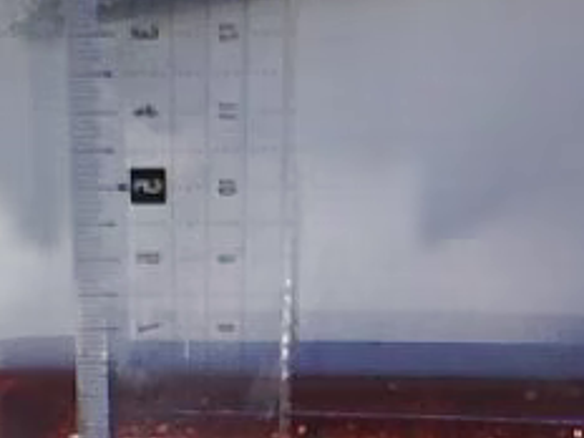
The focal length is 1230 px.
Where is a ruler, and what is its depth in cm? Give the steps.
Location: (177, 89)
Opposite edges: (79, 292), (293, 292)
Apparent span = 293 - 79 = 214 px
Actual span: about 3.1 cm
Depth = focal length * actual span / apparent span = 1230 * 3.1 / 214 = 17.8 cm
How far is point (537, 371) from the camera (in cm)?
18.7
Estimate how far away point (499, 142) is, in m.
0.18
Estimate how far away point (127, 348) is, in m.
0.18
